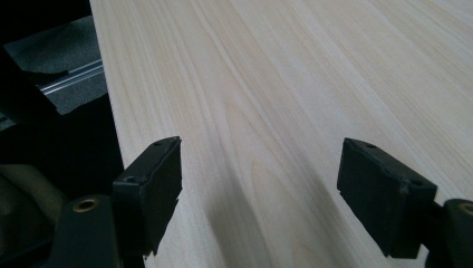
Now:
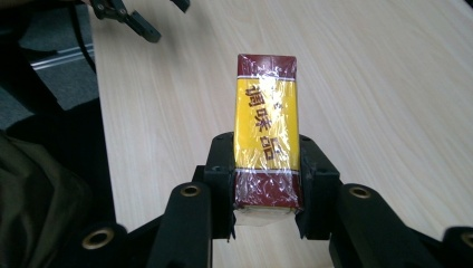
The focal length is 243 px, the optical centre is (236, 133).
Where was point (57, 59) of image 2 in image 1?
[68, 80]
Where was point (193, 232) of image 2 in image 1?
on the gripper
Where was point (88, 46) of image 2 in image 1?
[100, 61]
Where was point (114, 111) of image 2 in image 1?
[131, 77]
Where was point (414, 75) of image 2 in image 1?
out of view
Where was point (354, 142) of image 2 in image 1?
out of view
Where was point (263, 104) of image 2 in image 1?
moved
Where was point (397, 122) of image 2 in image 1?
out of view
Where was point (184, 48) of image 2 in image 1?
out of view
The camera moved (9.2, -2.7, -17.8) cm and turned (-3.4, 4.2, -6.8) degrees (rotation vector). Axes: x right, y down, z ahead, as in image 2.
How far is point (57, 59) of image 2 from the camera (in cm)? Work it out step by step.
In image 1: (68, 80)
Lens distortion: small
With the camera's turn undone = (68, 80) rotated by (3.4, -4.2, 6.8) degrees = (46, 39)
Disparity in y = 39 - 59 = -20 px
Pixels from centre = 39 - 133 = -94 px
Depth = (focal length * move down - pixels from centre * move ahead) / disparity = (243 * (-2.7) - (-94) * (-17.8)) / (-20) = (-656.1 - 1673.2) / (-20) = -2329.3 / (-20) = 116.5 cm
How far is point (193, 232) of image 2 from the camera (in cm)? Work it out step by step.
In image 1: it moves with the camera, so can't triangulate
Estimated depth ~ 5.5 cm
